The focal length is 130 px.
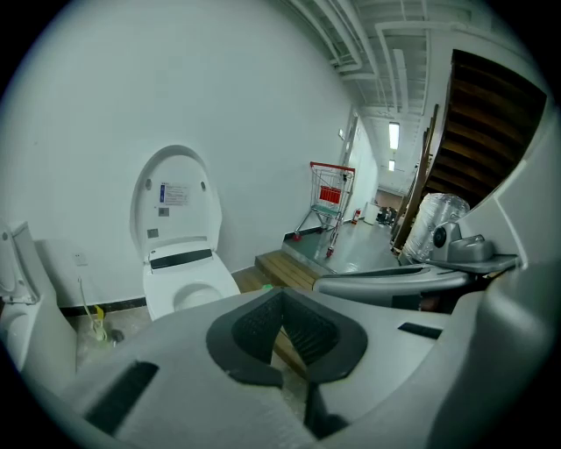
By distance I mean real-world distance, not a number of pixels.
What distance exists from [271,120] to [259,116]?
0.100 m

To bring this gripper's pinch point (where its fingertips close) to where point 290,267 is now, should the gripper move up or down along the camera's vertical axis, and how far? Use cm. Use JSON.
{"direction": "down", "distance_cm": 35.8}

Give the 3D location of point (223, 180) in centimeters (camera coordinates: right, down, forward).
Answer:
(-34.8, -25.1, 74.7)

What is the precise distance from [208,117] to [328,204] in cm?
131.4

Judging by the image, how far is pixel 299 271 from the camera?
1.129 meters

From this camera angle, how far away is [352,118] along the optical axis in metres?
1.642

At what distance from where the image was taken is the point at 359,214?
10.329ft

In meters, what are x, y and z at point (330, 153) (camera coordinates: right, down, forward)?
(0.609, -0.839, 1.483)

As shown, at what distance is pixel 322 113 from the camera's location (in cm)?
114.1

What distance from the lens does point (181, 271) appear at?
19.46 inches

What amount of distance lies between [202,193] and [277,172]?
61.1 centimetres

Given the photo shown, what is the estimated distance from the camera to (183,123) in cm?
47.1

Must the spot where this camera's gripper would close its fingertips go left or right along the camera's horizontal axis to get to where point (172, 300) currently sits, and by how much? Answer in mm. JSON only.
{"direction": "left", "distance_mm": 433}

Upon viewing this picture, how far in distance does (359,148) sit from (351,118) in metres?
0.692

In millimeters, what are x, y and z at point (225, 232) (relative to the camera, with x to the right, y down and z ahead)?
(-385, 78, 890)

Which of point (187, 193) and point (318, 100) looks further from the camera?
point (318, 100)

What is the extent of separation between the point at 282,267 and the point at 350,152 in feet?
6.271

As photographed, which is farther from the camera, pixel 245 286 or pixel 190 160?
pixel 245 286

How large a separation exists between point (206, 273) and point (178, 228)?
25.6 cm

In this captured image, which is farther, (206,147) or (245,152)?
(245,152)

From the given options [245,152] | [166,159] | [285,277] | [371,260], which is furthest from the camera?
[371,260]

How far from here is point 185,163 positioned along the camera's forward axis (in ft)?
1.752

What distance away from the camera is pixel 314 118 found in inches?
42.99

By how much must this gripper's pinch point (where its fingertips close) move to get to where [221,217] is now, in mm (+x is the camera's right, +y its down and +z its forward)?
(-309, -73, 531)

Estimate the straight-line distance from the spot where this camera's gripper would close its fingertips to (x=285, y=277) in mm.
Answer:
998

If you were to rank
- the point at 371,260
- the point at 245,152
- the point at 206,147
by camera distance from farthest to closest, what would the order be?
the point at 371,260 > the point at 245,152 > the point at 206,147

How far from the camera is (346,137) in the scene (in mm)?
1667
